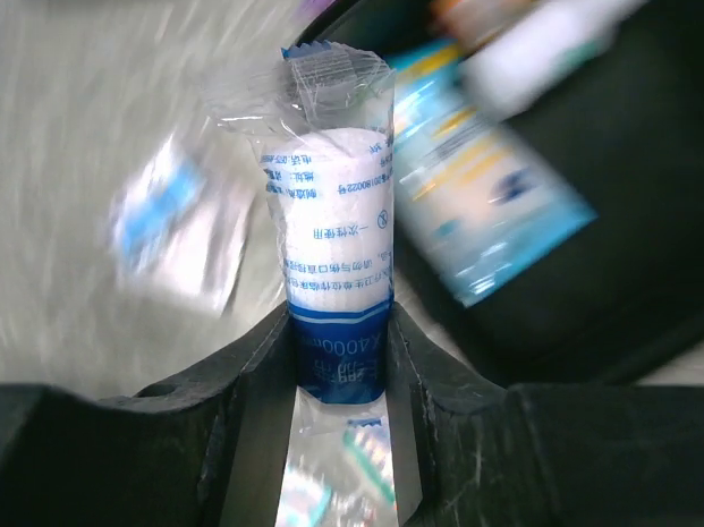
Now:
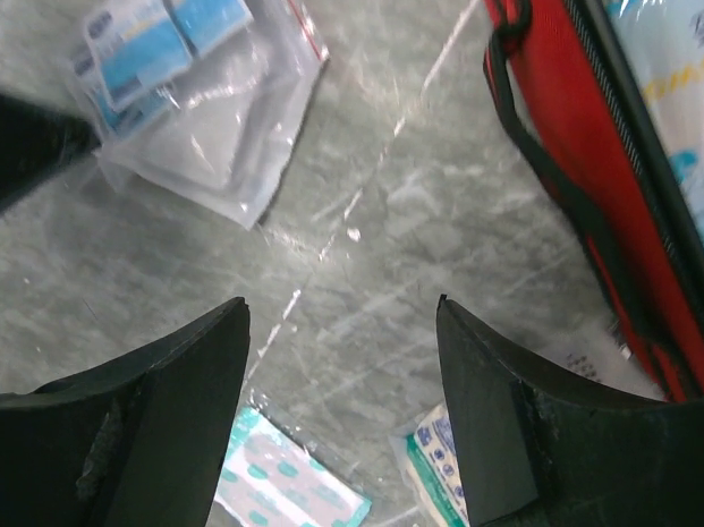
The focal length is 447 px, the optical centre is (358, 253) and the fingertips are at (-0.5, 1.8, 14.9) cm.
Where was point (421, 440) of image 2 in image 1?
[352, 435]
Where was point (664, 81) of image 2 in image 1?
[420, 192]
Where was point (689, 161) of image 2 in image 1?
[446, 230]
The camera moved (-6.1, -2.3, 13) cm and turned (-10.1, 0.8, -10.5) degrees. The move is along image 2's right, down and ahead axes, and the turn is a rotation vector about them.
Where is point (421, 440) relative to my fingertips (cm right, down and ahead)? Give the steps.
Match in image 1: (352, 435)
Lens distortion: small
With the camera's turn undone = (352, 435) rotated by (10.1, -0.8, 10.5) degrees = (322, 345)
Disparity in x = 322 - 421 = -99 px
Pixels from centre = 322 - 358 = -36 px
Depth = (focal length * move right - pixels from centre * move ahead) / disparity = (447 * (-6.1) - (-36) * 13) / (-99) = (-2726.7 - (-468)) / (-99) = -2258.7 / (-99) = 22.8 cm
Right of the camera = (x - centre x) * depth / focal length = (421 - 358) * 22.8 / 447 = 3.2 cm
Down from the camera = (y - centre y) * depth / focal length = (440 - 253) * 22.8 / 447 = 9.5 cm
Offset = (right, down, depth) - fingertips = (3.2, 9.5, 22.8) - (-0.5, 1.8, 14.9) = (3.7, 7.7, 7.9) cm
Between the fingers? no
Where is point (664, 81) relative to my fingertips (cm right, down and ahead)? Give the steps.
Match in image 1: (420, 192)
Lens distortion: small
With the camera's turn undone = (420, 192) rotated by (10.1, -0.8, 10.5) degrees = (434, 122)
Disparity in x = 434 - 664 = -230 px
Pixels from centre = 434 - 358 = 76 px
Depth = (focal length * move right - pixels from centre * move ahead) / disparity = (447 * (-6.1) - 76 * 13) / (-230) = (-2726.7 - 988) / (-230) = -3714.7 / (-230) = 16.2 cm
Right of the camera ≈ 11.3 cm
Down from the camera ≈ -6.4 cm
Offset = (right, down, depth) - fingertips = (11.3, -6.4, 16.2) - (-0.5, 1.8, 14.9) = (11.8, -8.2, 1.3) cm
Between the fingers? no
